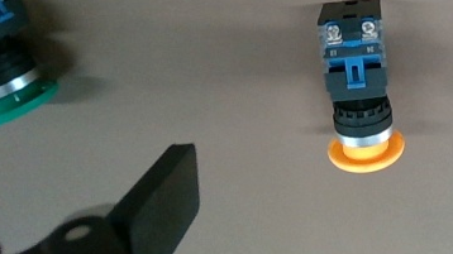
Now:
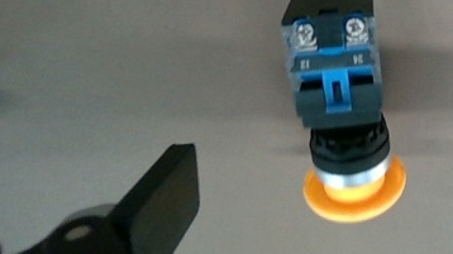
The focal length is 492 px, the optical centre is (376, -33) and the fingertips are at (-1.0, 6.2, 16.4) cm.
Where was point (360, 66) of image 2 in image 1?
[372, 55]
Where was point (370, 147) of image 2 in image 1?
[378, 116]
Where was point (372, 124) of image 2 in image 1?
[380, 98]
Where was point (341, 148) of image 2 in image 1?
[356, 117]
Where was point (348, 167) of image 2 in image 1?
[362, 131]
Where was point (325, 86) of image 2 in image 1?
[347, 69]
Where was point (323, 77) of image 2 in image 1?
[345, 63]
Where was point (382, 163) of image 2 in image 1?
[387, 130]
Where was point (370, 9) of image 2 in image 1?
[379, 15]
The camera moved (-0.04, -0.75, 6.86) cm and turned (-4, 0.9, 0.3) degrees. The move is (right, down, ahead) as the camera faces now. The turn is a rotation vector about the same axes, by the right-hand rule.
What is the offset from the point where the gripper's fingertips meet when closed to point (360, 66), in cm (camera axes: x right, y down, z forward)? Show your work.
Match in image 1: (372, 55)
Lens distortion: small
Without the rotation = (372, 55) rotated by (4, -0.9, -0.3) degrees = (365, 20)
Shift in y = 20 - 66 = -46 px
Pixels from centre = 20 - (-33) = 53 px
Depth = (focal length · move down - pixels from centre · move ahead) / shift = (492 · (-0.75) - 53 · 6.86) / (-46) = (-369 - 363.58) / (-46) = -732.58 / (-46) = 15.9 cm
Right of the camera = (x - centre x) · depth / focal length = (360 - 376) · 15.9 / 492 = -0.5 cm
Down from the camera = (y - centre y) · depth / focal length = (66 - (-33)) · 15.9 / 492 = 3.2 cm
From the fingertips = (right, down, depth) - fingertips = (-0.5, 3.2, 15.9) - (-1.0, 6.2, 16.4) = (0.5, -3.0, -0.5) cm
Would the fingertips close on that exact spot? no
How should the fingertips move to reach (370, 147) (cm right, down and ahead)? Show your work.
Match in image 1: (378, 116)
Lens distortion: small
Without the rotation = (378, 116) rotated by (4, -0.9, -0.3) degrees = (371, 79)
Shift in y = 79 - 147 = -68 px
Pixels from centre = 79 - (-33) = 112 px
Depth = (focal length · move down - pixels from centre · move ahead) / shift = (492 · (-0.75) - 112 · 6.86) / (-68) = (-369 - 768.32) / (-68) = -1137.32 / (-68) = 16.7 cm
Right of the camera = (x - centre x) · depth / focal length = (370 - 376) · 16.7 / 492 = -0.2 cm
Down from the camera = (y - centre y) · depth / focal length = (147 - (-33)) · 16.7 / 492 = 6.1 cm
From the fingertips = (right, down, depth) - fingertips = (-0.2, 6.1, 16.7) - (-1.0, 6.2, 16.4) = (0.8, -0.1, 0.3) cm
Would the fingertips close on that exact spot? yes
